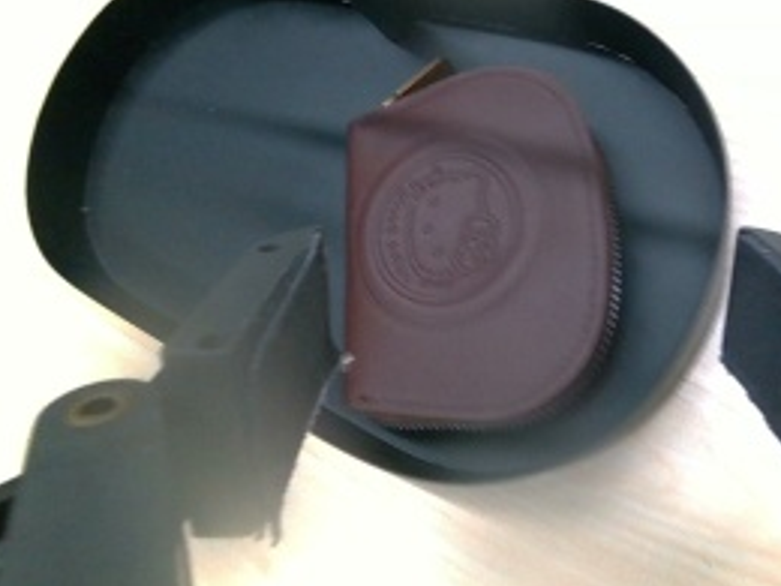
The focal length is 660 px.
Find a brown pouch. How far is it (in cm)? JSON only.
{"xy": [482, 226], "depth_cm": 18.7}
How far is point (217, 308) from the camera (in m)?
0.078
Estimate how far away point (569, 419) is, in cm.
19.0
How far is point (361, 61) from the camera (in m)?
0.262
